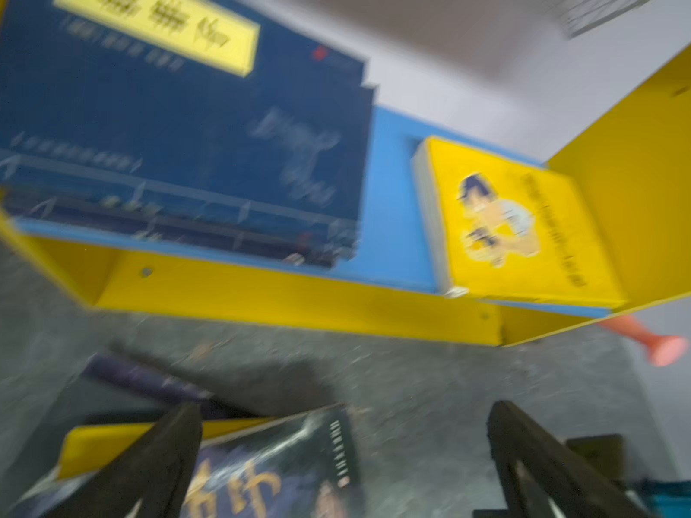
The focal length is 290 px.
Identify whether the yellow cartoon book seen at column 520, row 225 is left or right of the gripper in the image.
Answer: right
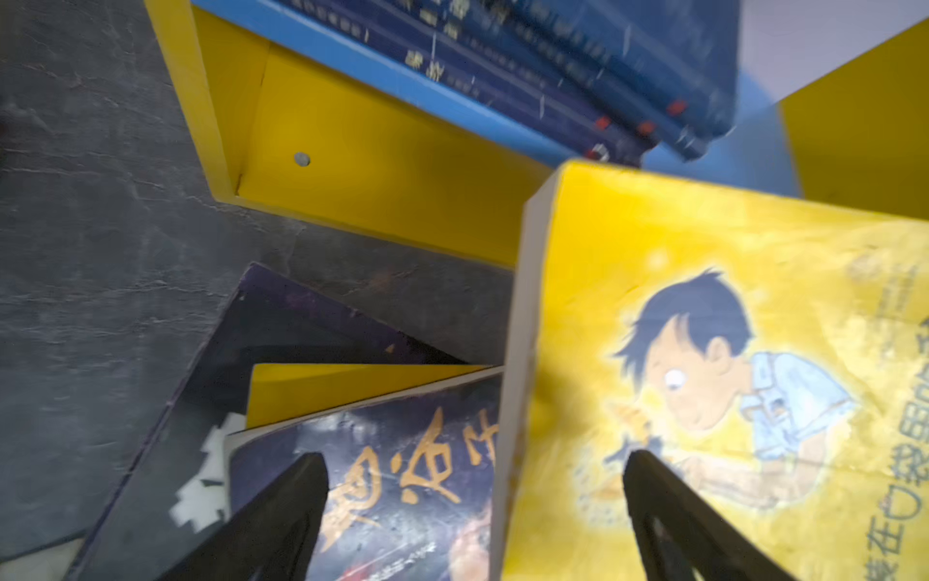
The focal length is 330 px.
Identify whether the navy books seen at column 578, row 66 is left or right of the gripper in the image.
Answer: right
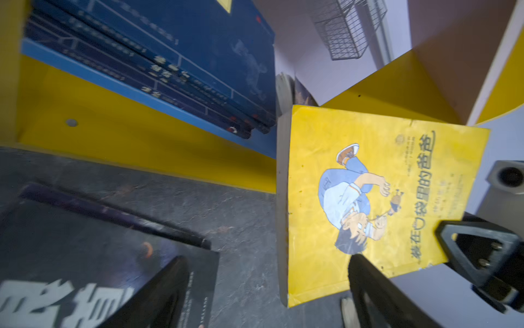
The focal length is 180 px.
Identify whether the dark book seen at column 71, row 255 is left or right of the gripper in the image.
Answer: left
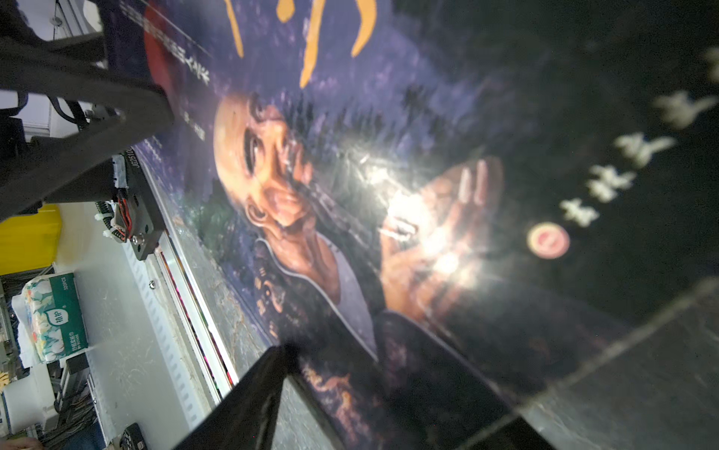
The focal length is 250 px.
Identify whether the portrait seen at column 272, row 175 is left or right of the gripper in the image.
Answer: left
